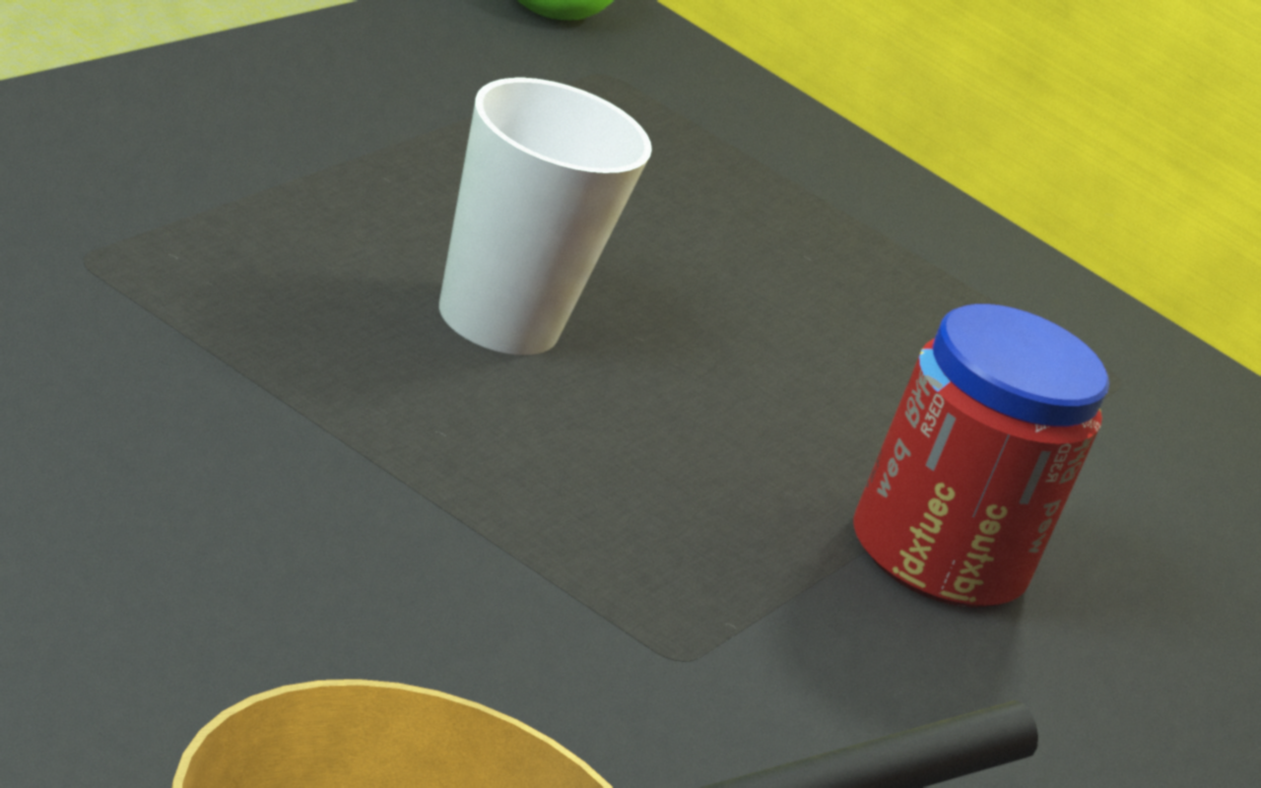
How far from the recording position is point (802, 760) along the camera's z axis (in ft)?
3.806

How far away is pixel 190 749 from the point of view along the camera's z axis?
1.079 meters

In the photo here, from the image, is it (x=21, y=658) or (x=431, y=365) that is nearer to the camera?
(x=21, y=658)

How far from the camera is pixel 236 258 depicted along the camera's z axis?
1.557m

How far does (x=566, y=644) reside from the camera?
4.488 ft

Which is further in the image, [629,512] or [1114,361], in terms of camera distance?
[1114,361]

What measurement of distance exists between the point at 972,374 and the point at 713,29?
0.728 metres

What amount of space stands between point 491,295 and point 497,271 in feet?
0.046

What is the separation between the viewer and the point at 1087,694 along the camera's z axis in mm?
1459

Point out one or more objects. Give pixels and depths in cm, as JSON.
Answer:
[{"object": "jar", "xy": [981, 456], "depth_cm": 144.3}]

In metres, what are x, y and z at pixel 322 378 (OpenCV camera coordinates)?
(-0.141, -0.007, 1.488)

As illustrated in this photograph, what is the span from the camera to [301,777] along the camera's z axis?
3.777 feet

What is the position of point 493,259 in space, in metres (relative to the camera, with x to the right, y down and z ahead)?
(-0.065, -0.063, 1.530)

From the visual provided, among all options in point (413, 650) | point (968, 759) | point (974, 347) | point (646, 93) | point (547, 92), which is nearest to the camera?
point (968, 759)

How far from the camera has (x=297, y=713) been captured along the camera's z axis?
3.711 feet

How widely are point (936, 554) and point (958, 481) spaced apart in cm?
3.9

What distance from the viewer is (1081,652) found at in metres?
1.488

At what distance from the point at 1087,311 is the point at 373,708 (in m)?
0.749
